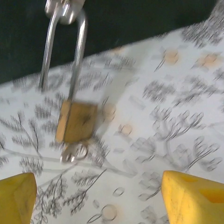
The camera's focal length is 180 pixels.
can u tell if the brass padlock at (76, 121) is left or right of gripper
Left
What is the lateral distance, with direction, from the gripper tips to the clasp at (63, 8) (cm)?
2.0 centimeters left
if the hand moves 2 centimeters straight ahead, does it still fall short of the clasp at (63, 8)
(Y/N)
Y
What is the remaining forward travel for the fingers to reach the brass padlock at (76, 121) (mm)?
27 millimeters
